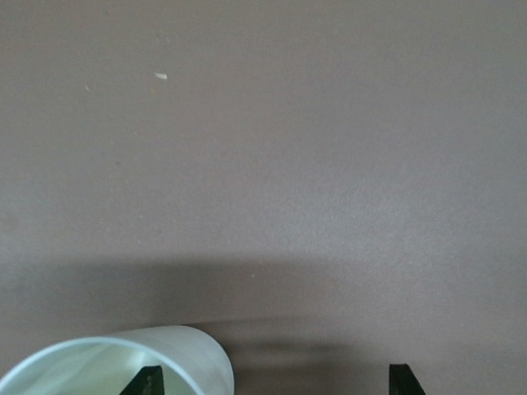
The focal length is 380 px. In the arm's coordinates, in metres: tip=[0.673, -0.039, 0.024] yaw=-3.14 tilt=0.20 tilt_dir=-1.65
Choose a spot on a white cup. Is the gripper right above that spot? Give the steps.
White cup: pixel (71, 379)
Going straight down, the gripper lands at: (277, 354)
Error right in the image ≈ -0.076 m
Error up in the image ≈ 0.003 m
Image right, in the arm's axes = (cos(yaw), sin(yaw)) = (cos(-3.14), sin(-3.14)) = (-1.000, -0.002)
Image up, in the arm's axes = (-sin(yaw), cos(yaw)) = (0.002, -1.000)
Move = error right × image right + error up × image up = -0.076 × (-1.000, -0.002) + 0.003 × (0.002, -1.000) = (0.076, -0.003) m
New position = tip + move = (0.673, -0.039) + (0.076, -0.003) = (0.749, -0.042) m
Length of the move = √(0.076² + (-0.003)²) = 0.076 m
Lined up (within 0.02 m)? 0.076 ≥ 0.02, so no
